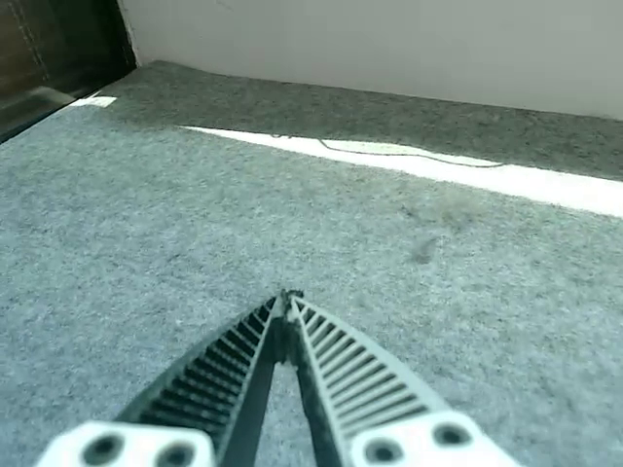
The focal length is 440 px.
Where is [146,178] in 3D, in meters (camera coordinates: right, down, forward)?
(-0.140, -0.046, 0.372)

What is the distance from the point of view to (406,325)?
243 mm

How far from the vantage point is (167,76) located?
53.0 centimetres

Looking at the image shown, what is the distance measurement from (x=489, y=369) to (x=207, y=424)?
17.7 cm

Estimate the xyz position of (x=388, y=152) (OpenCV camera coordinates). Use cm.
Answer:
(6.6, -7.0, 37.7)

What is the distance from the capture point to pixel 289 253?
292 millimetres

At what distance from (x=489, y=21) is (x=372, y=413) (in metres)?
0.399

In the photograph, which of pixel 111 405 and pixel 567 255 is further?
pixel 567 255

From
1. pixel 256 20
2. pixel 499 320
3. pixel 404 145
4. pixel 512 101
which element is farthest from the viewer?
pixel 256 20

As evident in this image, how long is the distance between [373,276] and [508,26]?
0.885 ft

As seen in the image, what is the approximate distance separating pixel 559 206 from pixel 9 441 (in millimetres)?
354

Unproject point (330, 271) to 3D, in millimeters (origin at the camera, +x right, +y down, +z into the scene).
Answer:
(12, 24, 277)

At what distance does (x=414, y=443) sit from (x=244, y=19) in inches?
19.35

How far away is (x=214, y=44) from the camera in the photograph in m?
0.511

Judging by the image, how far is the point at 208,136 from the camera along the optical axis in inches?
16.54

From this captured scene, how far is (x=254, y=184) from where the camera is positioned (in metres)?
0.356

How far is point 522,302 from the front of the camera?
24.9 cm

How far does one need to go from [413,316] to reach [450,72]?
281mm

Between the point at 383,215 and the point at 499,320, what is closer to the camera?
the point at 499,320

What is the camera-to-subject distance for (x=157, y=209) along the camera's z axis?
0.339 meters

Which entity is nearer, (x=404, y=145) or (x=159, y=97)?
(x=404, y=145)

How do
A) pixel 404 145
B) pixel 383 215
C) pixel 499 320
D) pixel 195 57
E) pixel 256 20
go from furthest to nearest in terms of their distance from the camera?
1. pixel 195 57
2. pixel 256 20
3. pixel 404 145
4. pixel 383 215
5. pixel 499 320

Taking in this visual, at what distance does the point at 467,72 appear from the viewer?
0.420m
